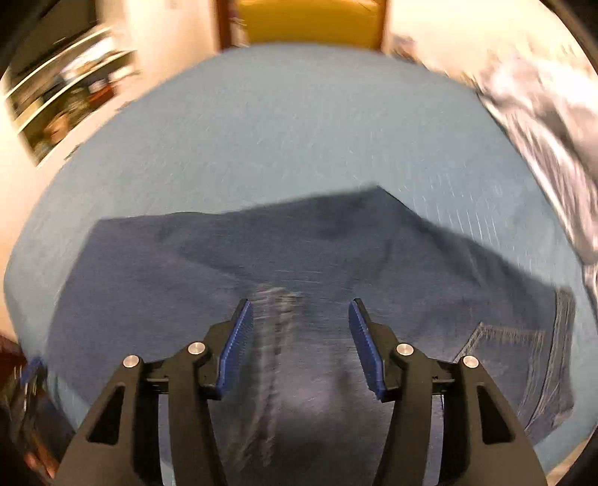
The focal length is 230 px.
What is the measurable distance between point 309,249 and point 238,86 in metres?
0.521

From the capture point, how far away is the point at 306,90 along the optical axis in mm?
456

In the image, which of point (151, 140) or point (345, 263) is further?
point (151, 140)

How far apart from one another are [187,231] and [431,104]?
691mm

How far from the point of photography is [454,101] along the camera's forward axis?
0.578 m

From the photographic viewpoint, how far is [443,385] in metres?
0.061

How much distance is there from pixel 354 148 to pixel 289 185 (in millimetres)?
131

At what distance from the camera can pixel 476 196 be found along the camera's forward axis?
292 millimetres

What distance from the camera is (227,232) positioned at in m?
0.228

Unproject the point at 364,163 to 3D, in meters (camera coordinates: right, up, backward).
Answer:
(0.088, 0.120, -0.305)

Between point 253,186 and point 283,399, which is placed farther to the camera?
point 253,186

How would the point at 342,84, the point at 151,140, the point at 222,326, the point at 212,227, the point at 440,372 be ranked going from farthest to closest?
the point at 342,84
the point at 151,140
the point at 212,227
the point at 222,326
the point at 440,372

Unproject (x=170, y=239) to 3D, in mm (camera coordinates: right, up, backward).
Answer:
(-141, 10, -222)

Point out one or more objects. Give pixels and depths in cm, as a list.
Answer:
- denim [224,269]: 20.6 cm

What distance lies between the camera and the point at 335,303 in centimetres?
18.7

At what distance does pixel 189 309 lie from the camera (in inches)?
7.25

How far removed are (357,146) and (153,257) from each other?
319 mm

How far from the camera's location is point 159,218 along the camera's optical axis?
23.8 centimetres
